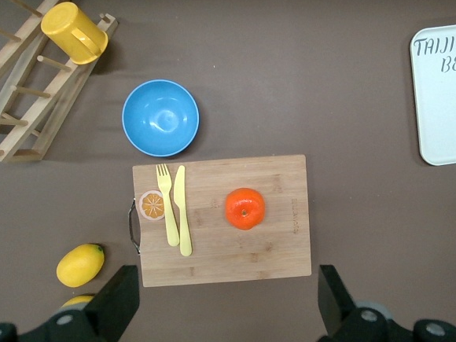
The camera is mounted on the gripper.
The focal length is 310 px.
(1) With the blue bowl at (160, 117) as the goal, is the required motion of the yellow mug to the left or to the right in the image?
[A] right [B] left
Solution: A
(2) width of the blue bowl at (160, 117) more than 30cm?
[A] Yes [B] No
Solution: B
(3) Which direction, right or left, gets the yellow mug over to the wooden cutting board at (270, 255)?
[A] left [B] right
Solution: B
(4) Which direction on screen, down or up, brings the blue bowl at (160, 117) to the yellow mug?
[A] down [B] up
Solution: B
